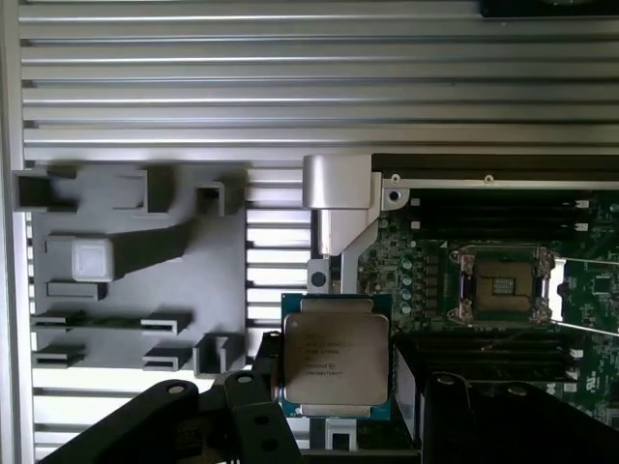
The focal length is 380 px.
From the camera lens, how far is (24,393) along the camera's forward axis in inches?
15.73

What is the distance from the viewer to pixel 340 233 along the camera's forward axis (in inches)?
8.29

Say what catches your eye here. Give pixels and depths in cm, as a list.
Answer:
- cpu [334, 359]: 13.9 cm
- socket [502, 285]: 35.4 cm

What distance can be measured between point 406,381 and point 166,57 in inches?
14.83

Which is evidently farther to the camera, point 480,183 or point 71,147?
point 71,147

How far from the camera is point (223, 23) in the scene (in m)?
0.369

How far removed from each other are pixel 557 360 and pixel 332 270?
0.891ft

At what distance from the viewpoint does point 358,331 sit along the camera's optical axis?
0.139 metres

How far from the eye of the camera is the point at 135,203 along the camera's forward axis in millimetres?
376

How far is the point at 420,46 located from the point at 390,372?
0.338m

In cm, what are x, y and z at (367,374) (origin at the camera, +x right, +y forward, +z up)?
(2.1, 13.8, -5.0)

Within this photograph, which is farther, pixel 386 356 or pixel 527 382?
pixel 527 382

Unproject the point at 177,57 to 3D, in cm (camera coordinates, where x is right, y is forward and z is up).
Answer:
(-12.9, 37.2, 17.6)

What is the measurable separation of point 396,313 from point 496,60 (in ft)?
0.868

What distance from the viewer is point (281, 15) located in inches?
14.55

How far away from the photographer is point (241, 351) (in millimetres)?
382

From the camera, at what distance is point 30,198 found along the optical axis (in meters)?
0.355

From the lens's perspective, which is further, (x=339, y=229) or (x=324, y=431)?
(x=324, y=431)
